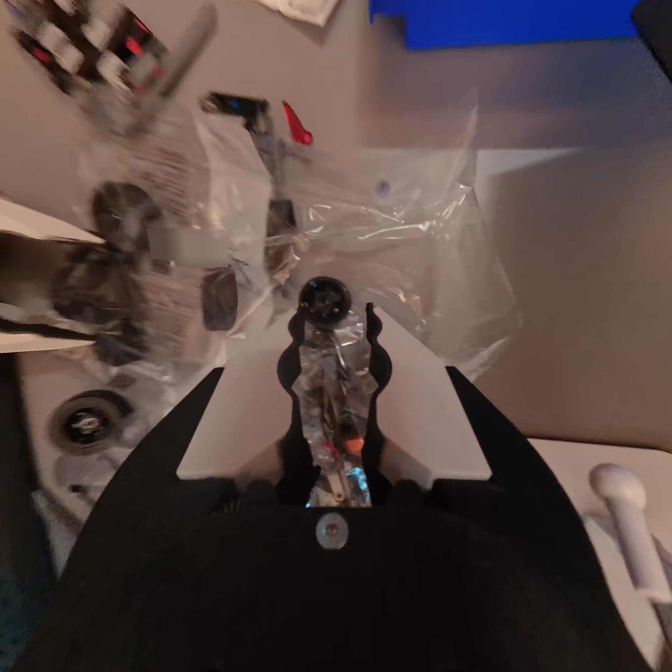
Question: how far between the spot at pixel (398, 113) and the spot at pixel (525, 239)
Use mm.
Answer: About 105 millimetres

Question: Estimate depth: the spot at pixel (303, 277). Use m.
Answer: About 0.188 metres

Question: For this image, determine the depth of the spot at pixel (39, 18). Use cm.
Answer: About 17.3 centimetres

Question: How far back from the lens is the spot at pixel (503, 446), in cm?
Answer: About 6.8 centimetres

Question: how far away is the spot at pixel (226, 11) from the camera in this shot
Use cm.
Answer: About 17.0 centimetres

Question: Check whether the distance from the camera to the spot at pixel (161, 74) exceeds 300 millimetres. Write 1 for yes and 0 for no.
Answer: 0

